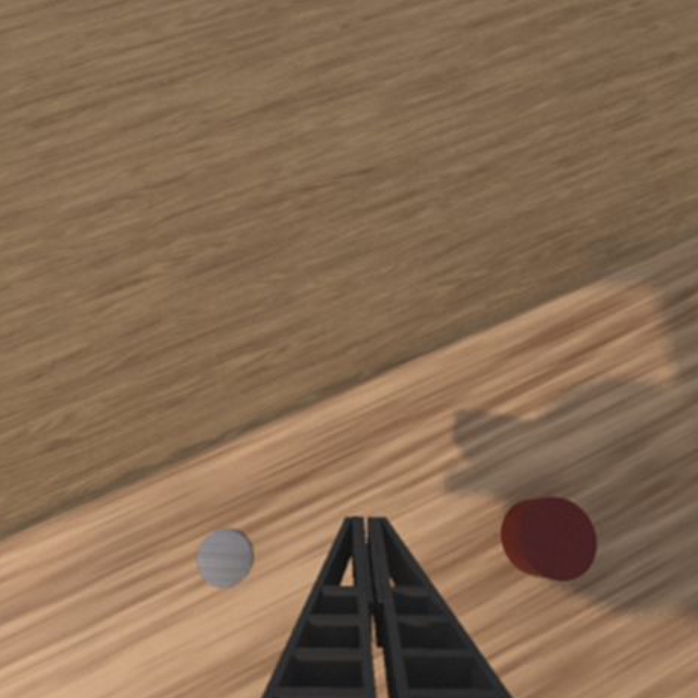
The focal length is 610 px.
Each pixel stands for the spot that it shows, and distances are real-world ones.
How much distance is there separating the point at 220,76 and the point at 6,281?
659 mm

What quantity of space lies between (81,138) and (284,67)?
49.3 cm

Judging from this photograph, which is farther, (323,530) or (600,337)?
(600,337)

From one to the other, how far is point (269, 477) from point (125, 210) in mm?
1141

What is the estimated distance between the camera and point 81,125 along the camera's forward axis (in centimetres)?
130.6

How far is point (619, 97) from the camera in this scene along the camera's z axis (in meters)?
1.50

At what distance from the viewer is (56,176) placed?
1265 millimetres

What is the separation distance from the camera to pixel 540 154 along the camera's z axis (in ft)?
4.67

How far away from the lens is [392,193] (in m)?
1.35

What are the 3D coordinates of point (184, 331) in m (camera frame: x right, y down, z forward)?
(-0.329, -0.035, 1.206)

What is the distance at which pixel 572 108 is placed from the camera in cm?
147.1

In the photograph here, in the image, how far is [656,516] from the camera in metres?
0.29

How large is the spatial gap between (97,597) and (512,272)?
3.944 feet

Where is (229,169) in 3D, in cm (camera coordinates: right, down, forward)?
(-26.2, -39.6, 131.8)

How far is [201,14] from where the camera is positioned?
1.43 meters
